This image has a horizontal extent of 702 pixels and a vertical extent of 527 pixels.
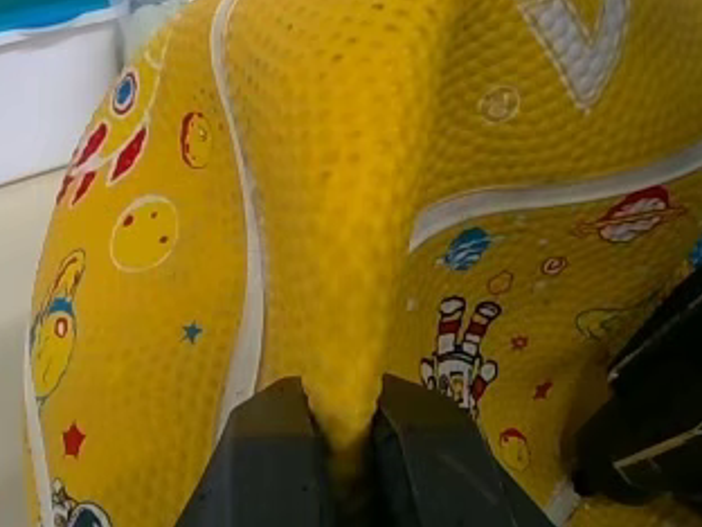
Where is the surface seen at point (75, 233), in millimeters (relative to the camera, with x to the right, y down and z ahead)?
(-43, -5, 137)

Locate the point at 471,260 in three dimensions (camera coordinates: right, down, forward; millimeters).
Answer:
(17, 0, 130)

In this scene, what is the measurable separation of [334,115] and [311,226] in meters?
0.01

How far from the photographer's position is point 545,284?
0.465 feet

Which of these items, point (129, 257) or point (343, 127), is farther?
point (129, 257)

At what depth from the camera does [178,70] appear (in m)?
0.12

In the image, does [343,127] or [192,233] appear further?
[192,233]

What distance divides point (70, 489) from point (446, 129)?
70mm

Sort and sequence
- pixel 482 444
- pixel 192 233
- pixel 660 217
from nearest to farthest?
pixel 482 444, pixel 192 233, pixel 660 217

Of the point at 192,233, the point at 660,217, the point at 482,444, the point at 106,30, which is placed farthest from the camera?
the point at 106,30

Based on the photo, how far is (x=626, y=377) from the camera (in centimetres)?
15.7

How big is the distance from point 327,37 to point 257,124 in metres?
0.01

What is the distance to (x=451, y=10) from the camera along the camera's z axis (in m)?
0.10

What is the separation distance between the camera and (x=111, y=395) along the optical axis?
0.388ft

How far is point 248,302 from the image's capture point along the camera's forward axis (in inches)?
3.97

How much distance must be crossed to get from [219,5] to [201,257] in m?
0.03

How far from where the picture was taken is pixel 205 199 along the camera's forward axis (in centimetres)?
11.5

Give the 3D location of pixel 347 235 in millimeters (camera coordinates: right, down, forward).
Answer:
(-1, -3, 85)

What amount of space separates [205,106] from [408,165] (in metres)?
0.04

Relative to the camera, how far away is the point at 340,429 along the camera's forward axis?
3.26 inches

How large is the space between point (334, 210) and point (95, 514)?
58mm

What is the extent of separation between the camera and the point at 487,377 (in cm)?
14.4

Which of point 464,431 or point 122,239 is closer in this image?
point 464,431
